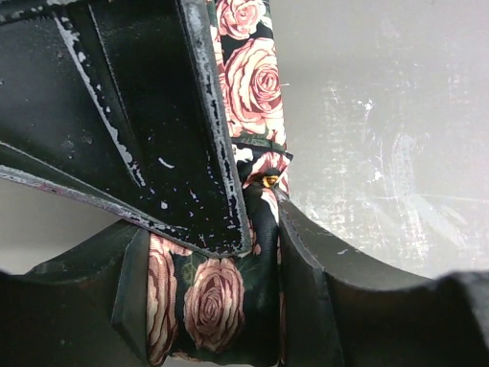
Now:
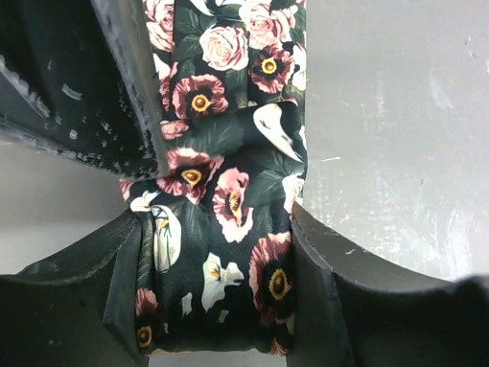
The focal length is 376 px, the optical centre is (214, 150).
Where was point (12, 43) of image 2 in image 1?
moved
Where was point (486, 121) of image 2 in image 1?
[430, 49]
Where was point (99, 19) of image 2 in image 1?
moved
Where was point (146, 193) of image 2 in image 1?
moved
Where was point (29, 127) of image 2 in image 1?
moved
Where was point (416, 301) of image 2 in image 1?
on the gripper
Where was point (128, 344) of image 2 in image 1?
on the gripper
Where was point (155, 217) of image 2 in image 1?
moved
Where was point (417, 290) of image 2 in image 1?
on the gripper
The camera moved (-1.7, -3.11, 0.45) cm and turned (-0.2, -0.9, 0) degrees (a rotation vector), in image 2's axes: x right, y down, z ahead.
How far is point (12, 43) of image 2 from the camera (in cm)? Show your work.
Match in image 1: it moved, so can't triangulate
Depth ≈ 6.6 cm
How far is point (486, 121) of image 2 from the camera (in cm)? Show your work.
Match in image 1: (430, 49)
Lens distortion: small
Without the rotation = (430, 49) rotated by (0.2, 0.9, 0) degrees = (438, 47)
Parallax in y = 47 − 121 = -74 px
Pixels from centre = 47 − 150 = -103 px
Depth = (focal length × move down − pixels from centre × move ahead) ÷ parallax = (376 × (-3.11) − (-103) × 0.45) ÷ (-74) = (-1169.36 − (-46.35)) ÷ (-74) = -1123.01 ÷ (-74) = 15.2 cm
